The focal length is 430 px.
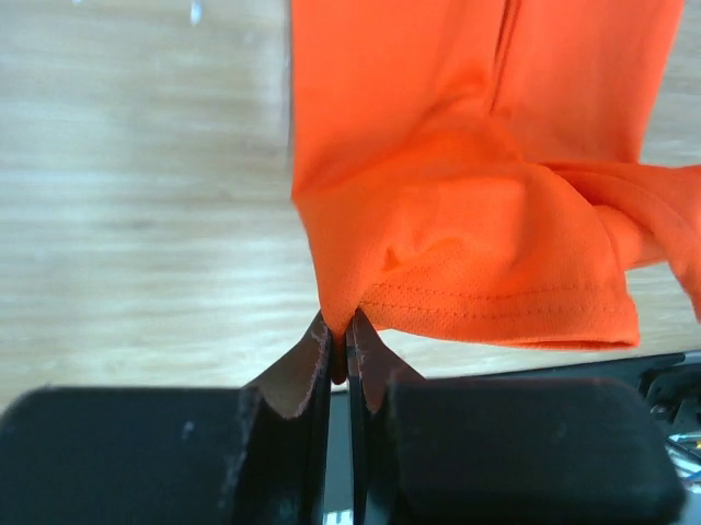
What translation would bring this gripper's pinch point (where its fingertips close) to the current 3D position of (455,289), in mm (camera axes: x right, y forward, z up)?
(42, 13, 9)

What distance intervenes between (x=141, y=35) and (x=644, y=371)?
42.9 cm

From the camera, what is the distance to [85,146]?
0.658 feet

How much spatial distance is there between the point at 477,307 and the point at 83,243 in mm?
192

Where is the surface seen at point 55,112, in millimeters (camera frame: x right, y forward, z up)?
(-134, 193, 69)

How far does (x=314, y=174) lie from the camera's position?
0.225 m

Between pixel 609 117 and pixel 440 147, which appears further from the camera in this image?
pixel 609 117

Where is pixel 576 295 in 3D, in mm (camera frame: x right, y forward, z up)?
(84, 160, -12)

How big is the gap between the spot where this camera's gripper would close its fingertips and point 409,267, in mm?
30

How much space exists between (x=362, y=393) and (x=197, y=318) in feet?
0.624

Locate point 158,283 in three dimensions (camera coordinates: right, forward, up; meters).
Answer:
(-0.104, 0.232, -0.010)

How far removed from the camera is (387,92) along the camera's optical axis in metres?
0.223

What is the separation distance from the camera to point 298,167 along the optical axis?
8.79 inches

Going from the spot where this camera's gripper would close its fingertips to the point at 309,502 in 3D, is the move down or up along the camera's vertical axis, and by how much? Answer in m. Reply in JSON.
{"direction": "down", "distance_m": 0.019}

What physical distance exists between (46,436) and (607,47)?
304 millimetres

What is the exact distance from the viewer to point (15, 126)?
191 millimetres

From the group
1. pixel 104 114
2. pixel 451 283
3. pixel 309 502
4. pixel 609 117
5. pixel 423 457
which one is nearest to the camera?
pixel 423 457

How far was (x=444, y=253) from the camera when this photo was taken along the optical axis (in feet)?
0.519

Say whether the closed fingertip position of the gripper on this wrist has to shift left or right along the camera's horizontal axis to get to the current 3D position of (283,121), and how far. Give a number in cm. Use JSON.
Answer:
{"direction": "left", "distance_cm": 3.2}

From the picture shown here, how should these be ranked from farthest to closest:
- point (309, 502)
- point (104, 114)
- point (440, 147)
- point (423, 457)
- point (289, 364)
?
point (440, 147), point (104, 114), point (289, 364), point (309, 502), point (423, 457)

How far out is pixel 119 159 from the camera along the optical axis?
20.6 centimetres

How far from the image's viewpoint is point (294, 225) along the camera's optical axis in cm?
24.0

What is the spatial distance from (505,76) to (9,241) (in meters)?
0.268

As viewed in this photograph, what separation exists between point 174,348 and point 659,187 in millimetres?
264

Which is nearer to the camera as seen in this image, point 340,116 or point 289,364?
point 289,364

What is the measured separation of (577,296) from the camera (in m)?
0.160

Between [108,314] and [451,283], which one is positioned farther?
[108,314]
